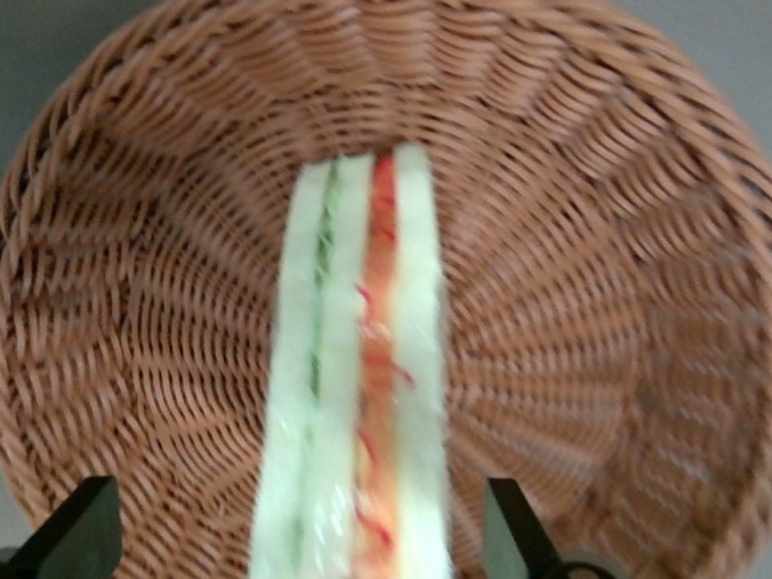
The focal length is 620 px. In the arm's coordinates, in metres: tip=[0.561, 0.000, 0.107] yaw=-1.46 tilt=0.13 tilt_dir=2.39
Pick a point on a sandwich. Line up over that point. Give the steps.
Sandwich: pixel (357, 378)
Where the gripper would land: (306, 486)
Error right in the image ≈ 0.012 m
Error up in the image ≈ 0.025 m
Image right, in the arm's axes = (cos(yaw), sin(yaw)) = (cos(-1.46), sin(-1.46)) = (0.111, -0.994)
Image up, in the arm's axes = (-sin(yaw), cos(yaw)) = (0.994, 0.111)
Move = error right · image right + error up · image up = 0.012 · (0.111, -0.994) + 0.025 · (0.994, 0.111) = (0.026, -0.009) m
New position = tip + move = (0.561, 0.000) + (0.026, -0.009) = (0.587, -0.009) m
Distance to move = √(0.026² + (-0.009)²) = 0.028 m
Lined up already (within 0.02 m)? 0.028 ≥ 0.02, so no
